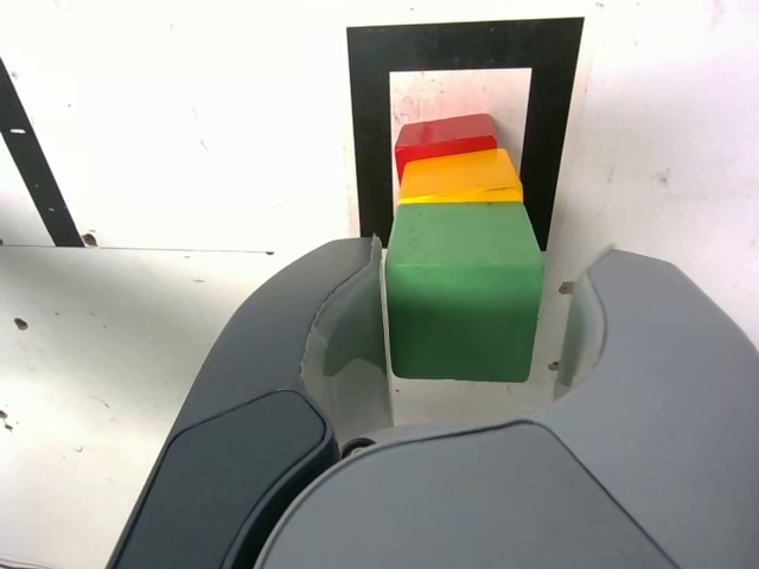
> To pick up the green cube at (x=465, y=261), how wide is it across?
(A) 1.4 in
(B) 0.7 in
(A) 1.4 in
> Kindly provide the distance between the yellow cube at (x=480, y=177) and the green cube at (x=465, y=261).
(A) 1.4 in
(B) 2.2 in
(B) 2.2 in
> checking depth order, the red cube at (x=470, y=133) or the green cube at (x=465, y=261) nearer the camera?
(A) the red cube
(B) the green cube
(B) the green cube
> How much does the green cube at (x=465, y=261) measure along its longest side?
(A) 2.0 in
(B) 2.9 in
(A) 2.0 in
